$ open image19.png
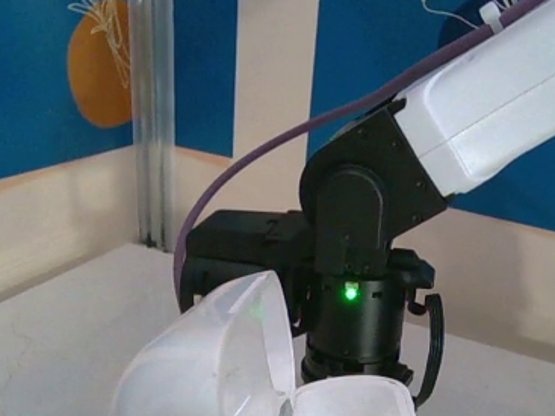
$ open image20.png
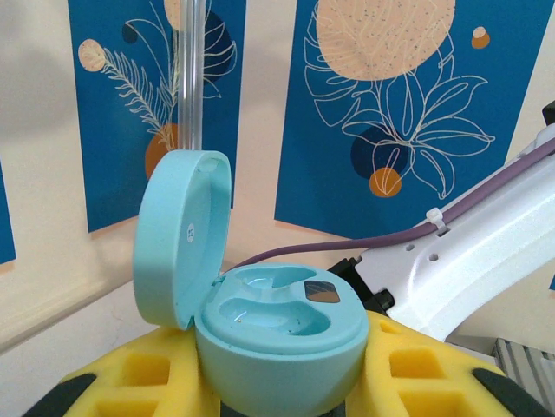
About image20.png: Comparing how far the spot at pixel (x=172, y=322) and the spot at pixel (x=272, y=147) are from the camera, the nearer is the spot at pixel (x=172, y=322).
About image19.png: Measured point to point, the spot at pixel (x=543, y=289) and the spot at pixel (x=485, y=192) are 13.4 cm apart.
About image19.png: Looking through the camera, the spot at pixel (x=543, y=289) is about 66.5 cm away.
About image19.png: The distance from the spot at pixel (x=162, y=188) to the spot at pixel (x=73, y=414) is 43.2 cm.
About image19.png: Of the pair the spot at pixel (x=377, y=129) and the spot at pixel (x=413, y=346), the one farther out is the spot at pixel (x=413, y=346).
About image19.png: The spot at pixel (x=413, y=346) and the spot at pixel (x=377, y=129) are 41.8 cm apart.
